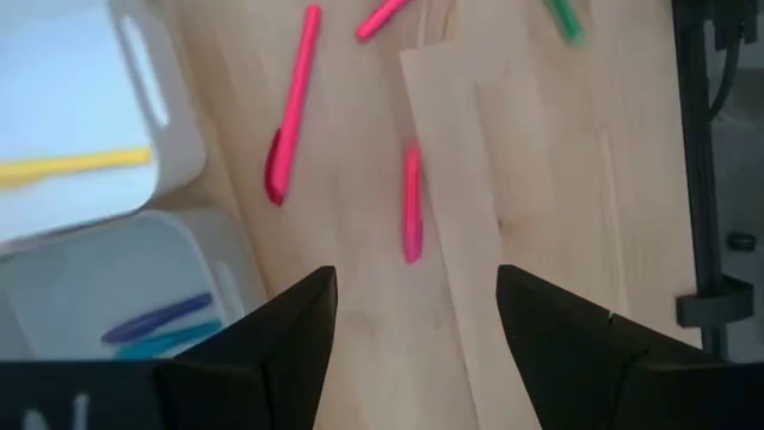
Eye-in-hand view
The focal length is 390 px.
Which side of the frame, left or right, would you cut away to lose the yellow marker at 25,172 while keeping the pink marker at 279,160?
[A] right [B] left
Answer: B
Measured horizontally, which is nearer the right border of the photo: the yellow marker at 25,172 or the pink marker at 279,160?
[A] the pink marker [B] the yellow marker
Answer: A
